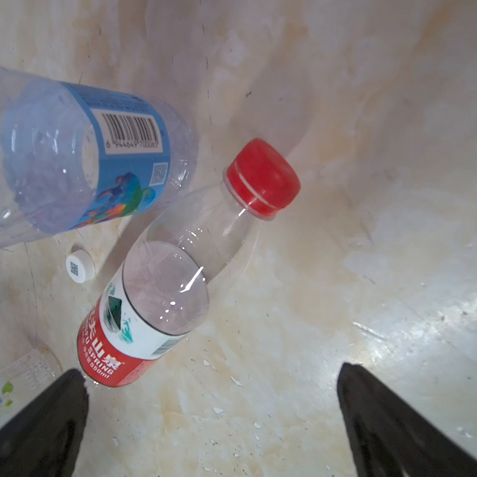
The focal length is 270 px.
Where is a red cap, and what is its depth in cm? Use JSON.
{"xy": [260, 176], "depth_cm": 11.4}
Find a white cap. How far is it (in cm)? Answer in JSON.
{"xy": [80, 267], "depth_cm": 26.1}
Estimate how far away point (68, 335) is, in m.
0.331
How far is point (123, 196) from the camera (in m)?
0.130
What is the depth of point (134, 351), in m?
0.166
